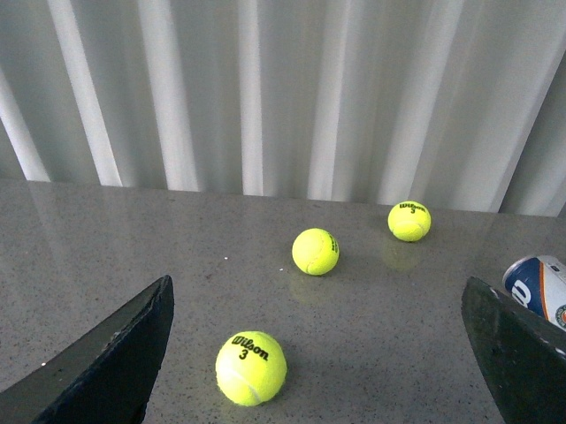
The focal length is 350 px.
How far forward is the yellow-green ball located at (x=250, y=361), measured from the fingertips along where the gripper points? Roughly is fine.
5 inches
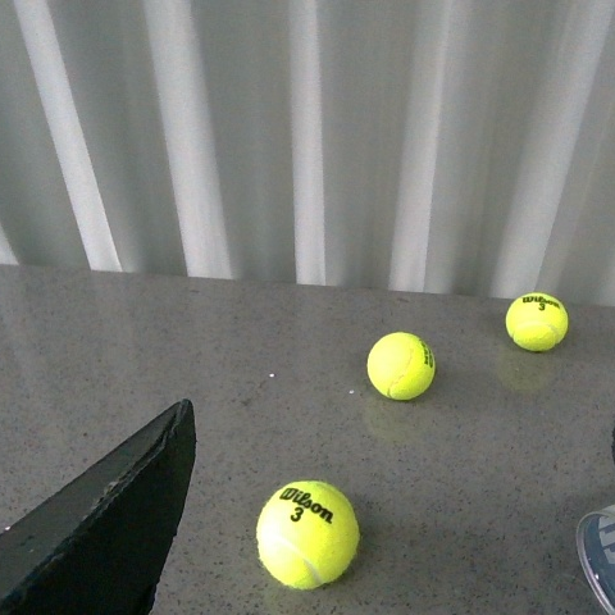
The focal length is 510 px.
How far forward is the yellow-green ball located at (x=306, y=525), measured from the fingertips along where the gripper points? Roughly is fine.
5 inches
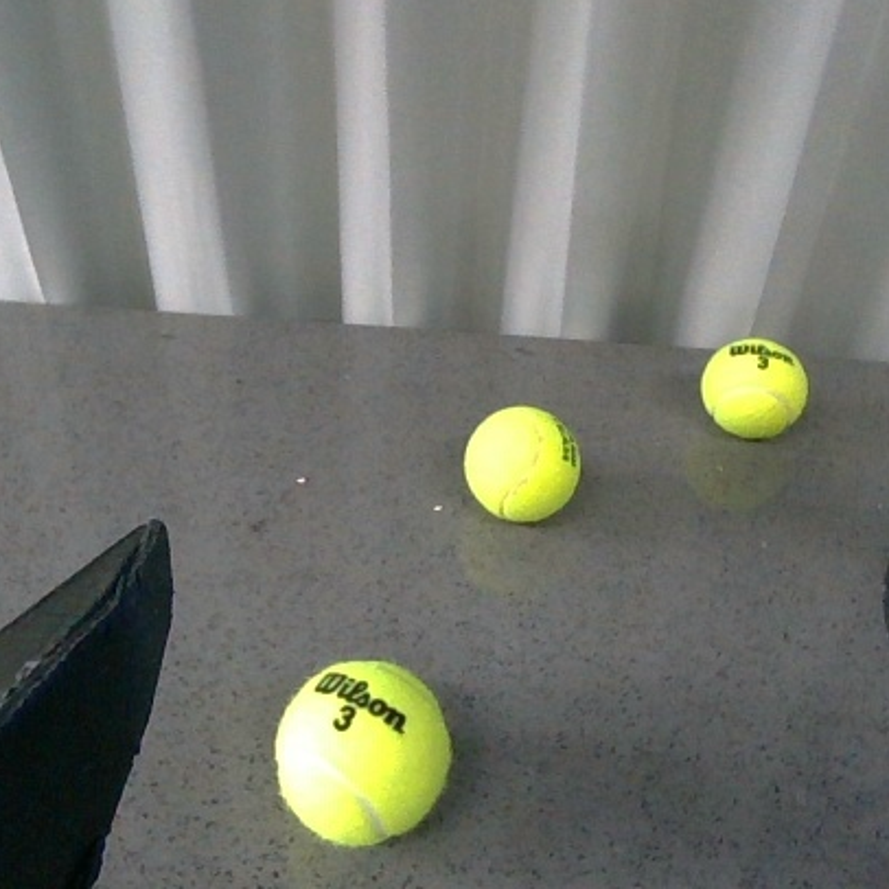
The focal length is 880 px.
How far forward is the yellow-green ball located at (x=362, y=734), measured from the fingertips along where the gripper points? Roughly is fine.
5 inches
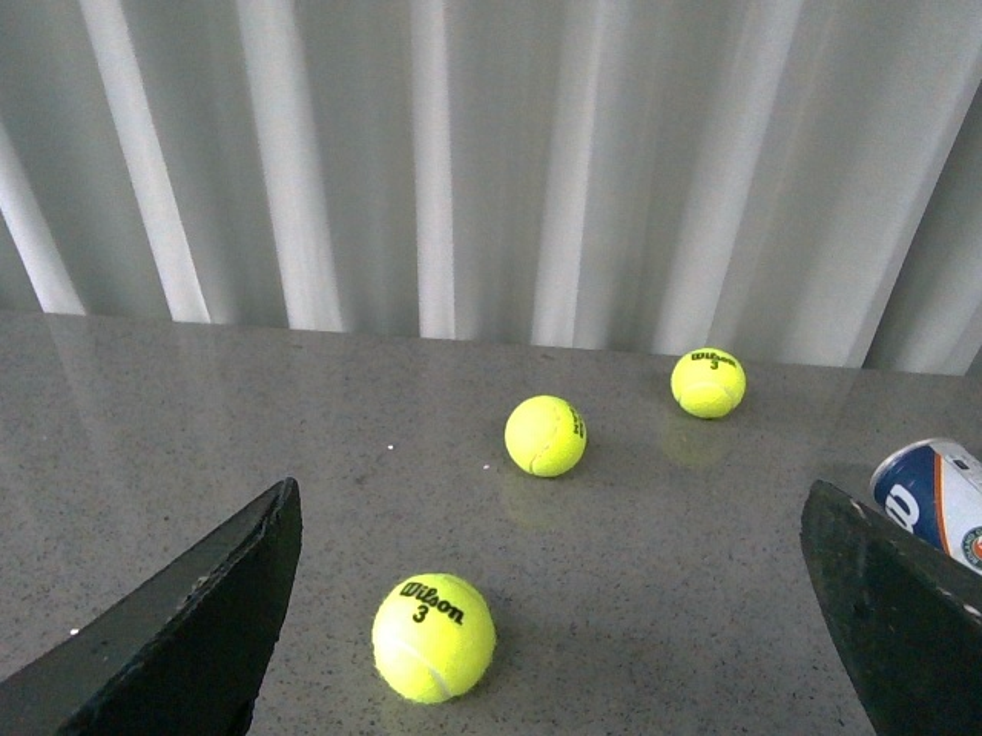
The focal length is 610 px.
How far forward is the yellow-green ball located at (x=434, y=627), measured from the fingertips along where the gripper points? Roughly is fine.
5 inches
